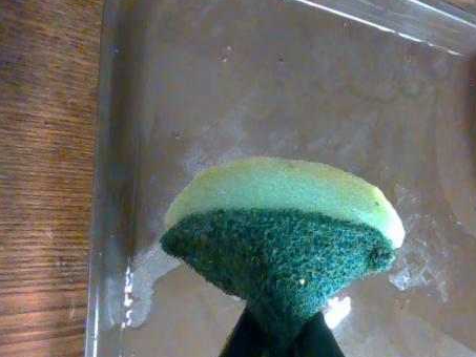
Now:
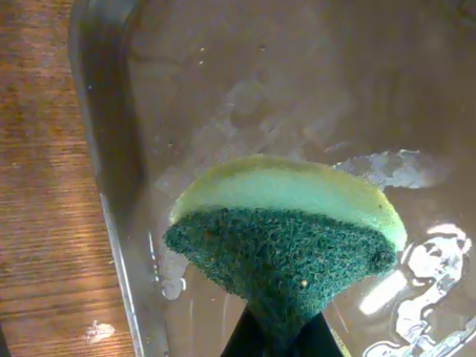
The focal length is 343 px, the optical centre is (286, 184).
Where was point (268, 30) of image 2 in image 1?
[289, 46]
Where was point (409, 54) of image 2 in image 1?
[395, 94]
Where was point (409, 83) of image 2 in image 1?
[393, 120]
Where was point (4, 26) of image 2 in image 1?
out of view
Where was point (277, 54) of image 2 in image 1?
[294, 69]
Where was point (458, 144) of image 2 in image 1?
[425, 181]
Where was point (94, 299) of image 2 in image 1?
[28, 326]
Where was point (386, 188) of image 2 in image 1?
hidden
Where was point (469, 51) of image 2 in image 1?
[436, 103]
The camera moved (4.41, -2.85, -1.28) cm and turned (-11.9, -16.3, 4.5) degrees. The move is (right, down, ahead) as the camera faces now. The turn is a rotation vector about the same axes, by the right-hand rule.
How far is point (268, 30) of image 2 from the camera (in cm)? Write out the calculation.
Same point in image 1: (289, 46)
Lens distortion: small
Corrected for the turn = (289, 46) rotated by (11.9, 16.3, -4.5) degrees = (380, -59)
Disparity in x = 380 − 268 = 112 px
Pixels from centre = 380 − 286 = 94 px
Depth = (focal length × move right − pixels from centre × move ahead) ÷ disparity = (343 × 4.41 − 94 × (-1.28)) ÷ 112 = (1512.63 − (-120.32)) ÷ 112 = 1632.95 ÷ 112 = 14.6 cm
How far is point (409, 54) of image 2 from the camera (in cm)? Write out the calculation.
Same point in image 1: (395, 94)
Lens distortion: small
Corrected for the turn = (395, 94) rotated by (11.9, 16.3, -4.5) degrees = (521, -25)
Disparity in x = 521 − 409 = 112 px
Pixels from centre = 521 − 286 = 235 px
Depth = (focal length × move right − pixels from centre × move ahead) ÷ disparity = (343 × 4.41 − 235 × (-1.28)) ÷ 112 = (1512.63 − (-300.8)) ÷ 112 = 1813.43 ÷ 112 = 16.2 cm
